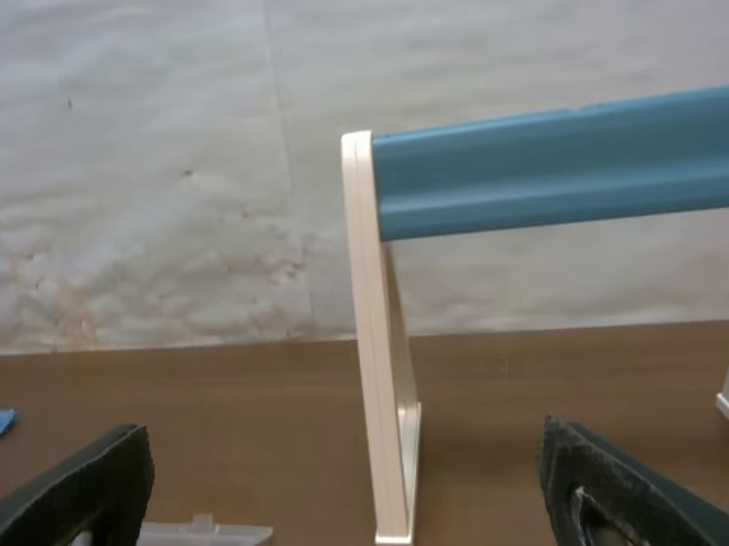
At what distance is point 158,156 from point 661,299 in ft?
2.173

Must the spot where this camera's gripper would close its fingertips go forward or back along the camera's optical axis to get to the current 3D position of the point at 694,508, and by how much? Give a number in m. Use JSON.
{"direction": "back", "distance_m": 0.034}

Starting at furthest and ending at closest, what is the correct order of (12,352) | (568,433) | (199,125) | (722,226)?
1. (12,352)
2. (199,125)
3. (722,226)
4. (568,433)

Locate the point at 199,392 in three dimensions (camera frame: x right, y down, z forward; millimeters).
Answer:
(-202, 146, 600)

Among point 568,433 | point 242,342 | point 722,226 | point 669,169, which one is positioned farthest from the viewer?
point 242,342

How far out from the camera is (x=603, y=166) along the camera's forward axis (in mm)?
300

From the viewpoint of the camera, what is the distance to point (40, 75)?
0.659 metres

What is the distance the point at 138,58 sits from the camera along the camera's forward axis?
63.2cm

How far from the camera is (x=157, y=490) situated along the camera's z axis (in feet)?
1.440

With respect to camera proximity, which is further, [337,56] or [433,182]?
[337,56]

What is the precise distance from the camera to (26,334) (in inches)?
30.90

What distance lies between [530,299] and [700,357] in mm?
184

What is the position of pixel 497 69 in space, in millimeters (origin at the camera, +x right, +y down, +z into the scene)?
(150, -231, 568)

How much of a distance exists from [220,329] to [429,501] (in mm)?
431

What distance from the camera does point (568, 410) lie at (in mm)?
473

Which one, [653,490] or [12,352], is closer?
[653,490]

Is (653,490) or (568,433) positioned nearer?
(653,490)

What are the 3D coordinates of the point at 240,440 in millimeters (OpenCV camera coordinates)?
(-125, 169, 495)

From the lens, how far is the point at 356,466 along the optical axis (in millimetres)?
439

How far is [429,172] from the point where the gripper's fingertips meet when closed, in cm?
24.5

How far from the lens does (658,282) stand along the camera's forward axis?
0.598m

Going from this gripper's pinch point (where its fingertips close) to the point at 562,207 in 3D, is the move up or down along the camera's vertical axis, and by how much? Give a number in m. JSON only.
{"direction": "up", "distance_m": 0.071}

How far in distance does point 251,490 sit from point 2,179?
618mm

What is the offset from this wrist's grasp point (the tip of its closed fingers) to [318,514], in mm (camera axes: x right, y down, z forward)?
(-33, 159, 289)

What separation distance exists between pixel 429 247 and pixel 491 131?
1.080 ft

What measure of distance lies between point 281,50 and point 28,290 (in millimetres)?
547

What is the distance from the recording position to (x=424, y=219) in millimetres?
323
